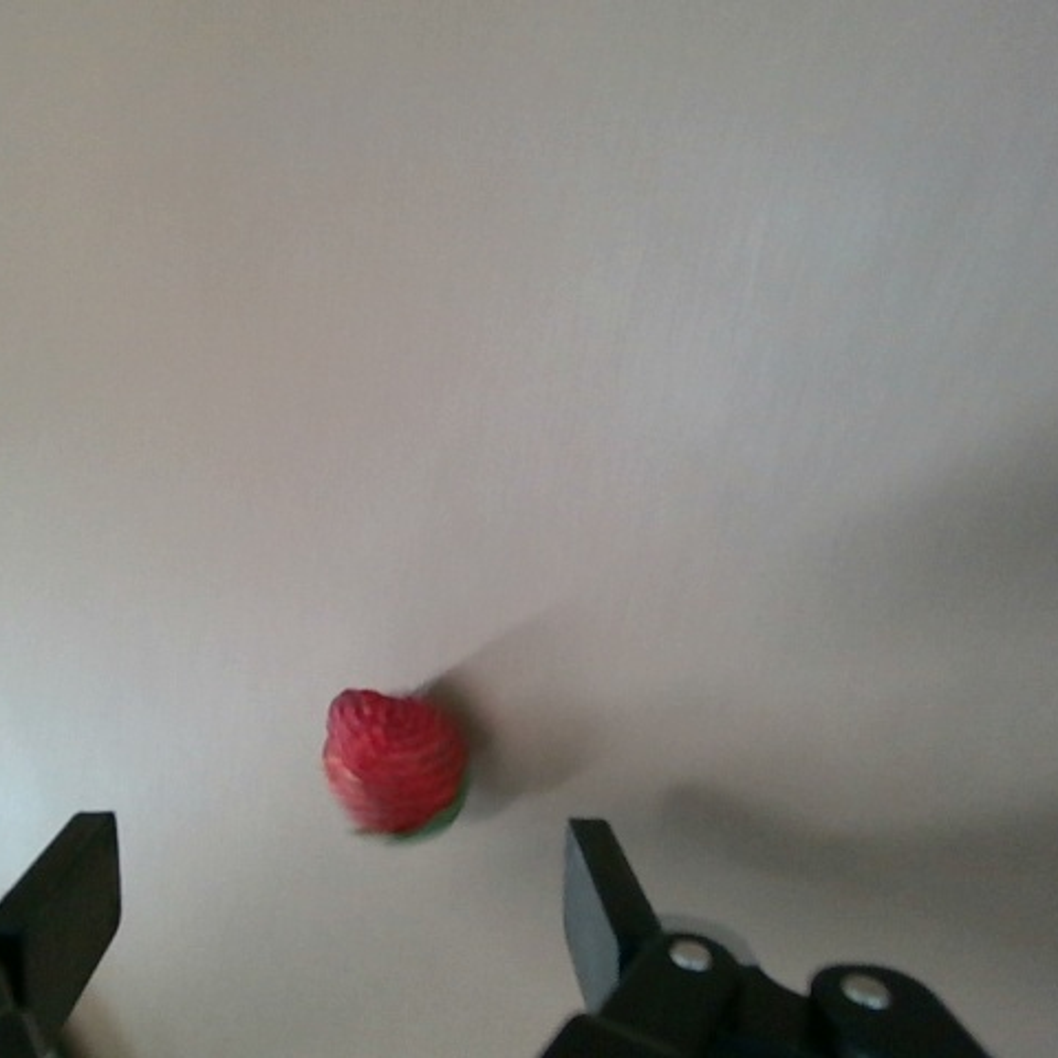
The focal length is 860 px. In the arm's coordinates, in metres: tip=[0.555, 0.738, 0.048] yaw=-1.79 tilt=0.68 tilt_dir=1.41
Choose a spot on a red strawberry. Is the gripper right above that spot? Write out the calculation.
Red strawberry: pixel (395, 754)
Spot straight below the gripper: (450, 781)
Gap right in the picture ~ -0.010 m
Gap up in the picture ~ 0.006 m
Picture right, in the arm's axes = (cos(yaw), sin(yaw)) = (cos(-1.79), sin(-1.79)) = (-0.217, -0.976)
Picture up, in the arm's axes = (-sin(yaw), cos(yaw)) = (0.976, -0.217)
Move = gap right * picture right + gap up * picture up = -0.010 * (-0.217, -0.976) + 0.006 * (0.976, -0.217) = (0.008, 0.008) m
New position = tip + move = (0.555, 0.738) + (0.008, 0.008) = (0.563, 0.746) m
Distance to move = sqrt(0.008**2 + 0.008**2) = 0.011 m
Lined up (within 0.02 m)? 0.011 < 0.02, so yes
